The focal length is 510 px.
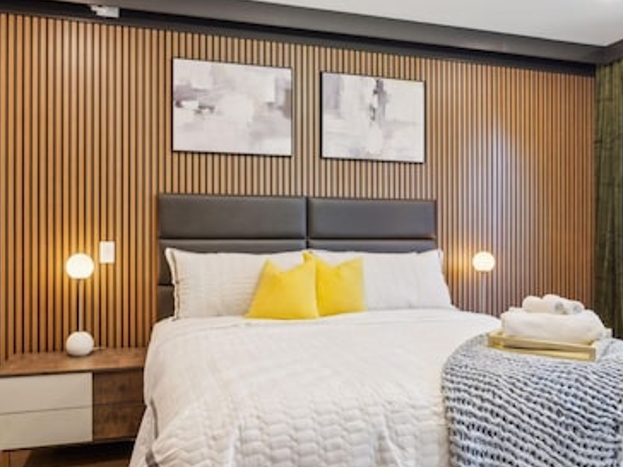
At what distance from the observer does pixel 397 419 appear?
54.4 inches

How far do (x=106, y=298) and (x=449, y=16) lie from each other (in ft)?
9.71

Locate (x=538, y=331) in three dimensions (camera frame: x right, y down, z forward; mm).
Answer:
(825, 358, 1923)

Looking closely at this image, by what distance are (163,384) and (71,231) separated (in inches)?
67.5

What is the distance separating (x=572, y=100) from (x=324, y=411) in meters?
3.92

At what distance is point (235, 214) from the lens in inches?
130

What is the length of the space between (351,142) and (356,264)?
1.02 meters

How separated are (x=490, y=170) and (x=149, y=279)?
265cm

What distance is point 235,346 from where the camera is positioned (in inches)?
78.8

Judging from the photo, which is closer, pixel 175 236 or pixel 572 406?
pixel 572 406

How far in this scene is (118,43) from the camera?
3192 millimetres

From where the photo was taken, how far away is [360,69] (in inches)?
146

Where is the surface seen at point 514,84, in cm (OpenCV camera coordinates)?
(157, -116, 412)

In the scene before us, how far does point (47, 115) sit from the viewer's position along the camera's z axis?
10.00 feet

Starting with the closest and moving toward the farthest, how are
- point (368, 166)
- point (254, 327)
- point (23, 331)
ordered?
point (254, 327), point (23, 331), point (368, 166)

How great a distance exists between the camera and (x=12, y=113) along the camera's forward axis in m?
2.99

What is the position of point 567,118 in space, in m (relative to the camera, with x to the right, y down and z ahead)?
(2.06, -0.93, 4.28)

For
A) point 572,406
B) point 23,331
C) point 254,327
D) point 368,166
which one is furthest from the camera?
point 368,166

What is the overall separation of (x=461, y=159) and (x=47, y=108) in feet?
9.46

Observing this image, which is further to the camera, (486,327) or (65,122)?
(65,122)

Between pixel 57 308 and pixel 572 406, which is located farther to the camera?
pixel 57 308

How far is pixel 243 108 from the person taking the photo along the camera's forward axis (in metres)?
3.41

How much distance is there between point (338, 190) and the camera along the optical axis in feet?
11.9
